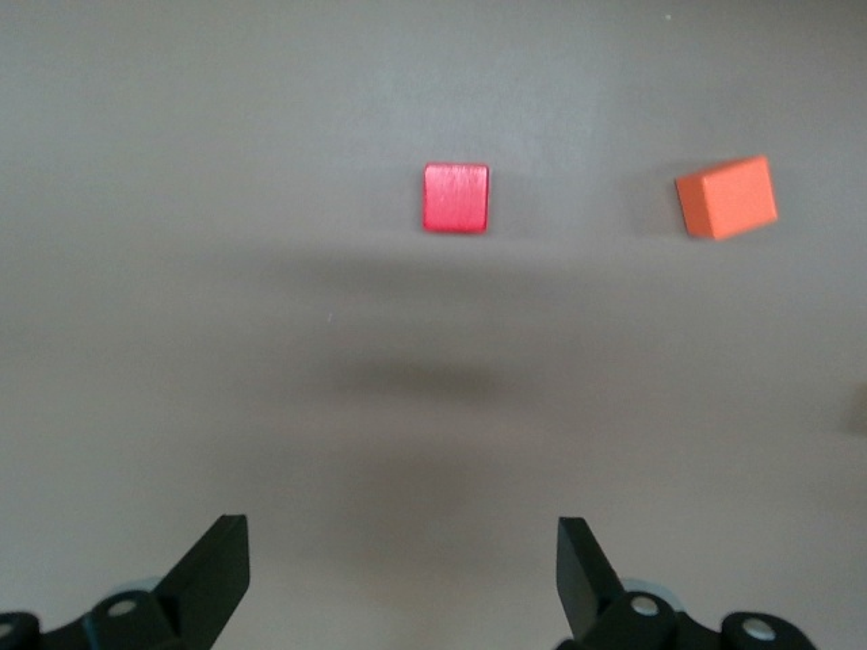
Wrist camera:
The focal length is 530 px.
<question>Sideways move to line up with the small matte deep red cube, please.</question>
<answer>Right 2.4cm.</answer>
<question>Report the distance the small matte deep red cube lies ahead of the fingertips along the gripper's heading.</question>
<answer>25.2cm.</answer>
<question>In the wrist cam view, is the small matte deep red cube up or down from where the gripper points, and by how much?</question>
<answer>Up 15.2cm.</answer>
